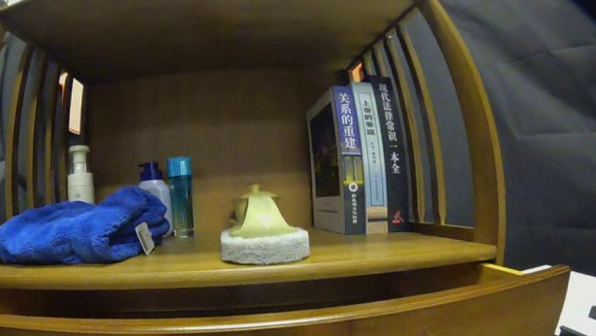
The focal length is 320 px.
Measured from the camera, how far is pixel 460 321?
0.149 meters

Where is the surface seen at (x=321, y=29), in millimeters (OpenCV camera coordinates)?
(55, -287, 517)

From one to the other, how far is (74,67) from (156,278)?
0.538m

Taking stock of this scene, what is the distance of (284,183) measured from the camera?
2.101 ft

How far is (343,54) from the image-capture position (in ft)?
2.039

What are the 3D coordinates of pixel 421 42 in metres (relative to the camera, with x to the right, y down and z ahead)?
(0.221, -0.263, 0.481)

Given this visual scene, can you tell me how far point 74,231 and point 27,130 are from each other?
0.838 ft

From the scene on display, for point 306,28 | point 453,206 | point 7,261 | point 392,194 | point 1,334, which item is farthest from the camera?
point 306,28

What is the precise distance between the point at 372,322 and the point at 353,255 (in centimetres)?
15.4

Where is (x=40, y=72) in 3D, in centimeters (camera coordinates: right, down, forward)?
(-37.8, -21.6, 36.5)

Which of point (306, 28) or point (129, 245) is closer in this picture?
point (129, 245)

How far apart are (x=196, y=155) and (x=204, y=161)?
21mm

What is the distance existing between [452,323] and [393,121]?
393 millimetres

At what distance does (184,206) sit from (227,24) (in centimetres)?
36.8

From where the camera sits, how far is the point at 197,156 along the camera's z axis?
2.008 ft

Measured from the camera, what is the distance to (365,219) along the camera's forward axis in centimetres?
45.6

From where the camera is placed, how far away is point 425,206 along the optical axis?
44.3 cm

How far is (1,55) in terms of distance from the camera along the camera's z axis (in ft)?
2.914

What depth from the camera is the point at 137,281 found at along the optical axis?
8.36 inches

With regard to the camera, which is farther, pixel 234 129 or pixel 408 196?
pixel 234 129

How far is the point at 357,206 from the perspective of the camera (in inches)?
18.02

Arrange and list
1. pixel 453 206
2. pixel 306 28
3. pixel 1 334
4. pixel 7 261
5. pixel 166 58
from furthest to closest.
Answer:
pixel 166 58
pixel 306 28
pixel 453 206
pixel 7 261
pixel 1 334

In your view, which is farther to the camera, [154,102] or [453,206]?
[154,102]
